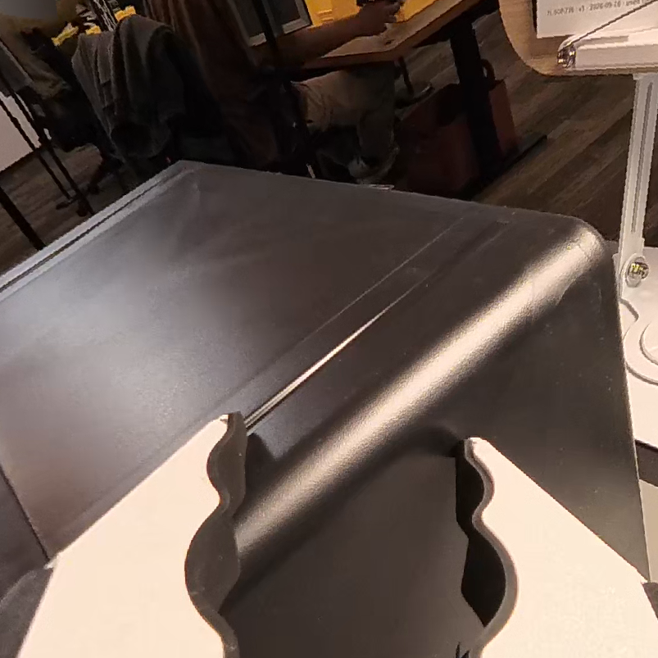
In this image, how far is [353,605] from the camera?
144mm

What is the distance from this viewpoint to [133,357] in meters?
0.206

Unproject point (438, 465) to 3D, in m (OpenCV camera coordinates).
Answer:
(0.026, 0.033, 0.150)

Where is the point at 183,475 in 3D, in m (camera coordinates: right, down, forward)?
(-0.025, 0.026, 0.112)

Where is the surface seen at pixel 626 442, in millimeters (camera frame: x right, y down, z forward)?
(91, 36, 196)

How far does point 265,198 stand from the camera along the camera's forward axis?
0.270m

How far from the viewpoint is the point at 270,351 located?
0.582ft

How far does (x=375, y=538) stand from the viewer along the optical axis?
14.3cm

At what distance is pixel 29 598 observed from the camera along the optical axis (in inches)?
3.29

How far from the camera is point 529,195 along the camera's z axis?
8.582 ft

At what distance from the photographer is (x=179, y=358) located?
0.194m

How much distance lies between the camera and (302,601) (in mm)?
134
